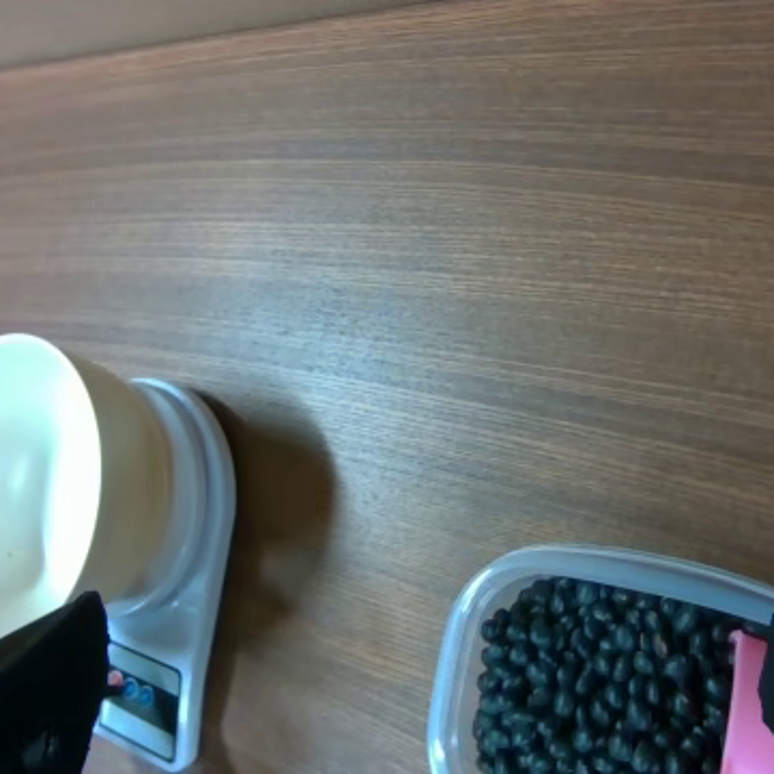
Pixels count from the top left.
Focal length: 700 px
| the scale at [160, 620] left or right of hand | Left |
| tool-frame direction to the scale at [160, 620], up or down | Down |
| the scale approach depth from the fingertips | 236 mm |
